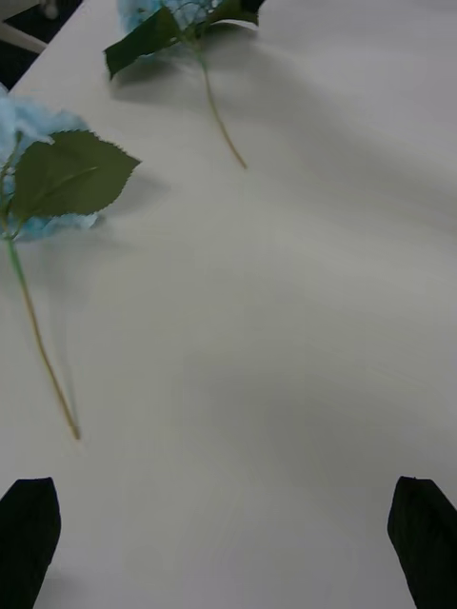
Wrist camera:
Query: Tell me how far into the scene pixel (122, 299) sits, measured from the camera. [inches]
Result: 14.0 inches
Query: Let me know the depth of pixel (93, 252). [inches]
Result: 14.6 inches
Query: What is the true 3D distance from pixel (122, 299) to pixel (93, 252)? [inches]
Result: 2.3 inches
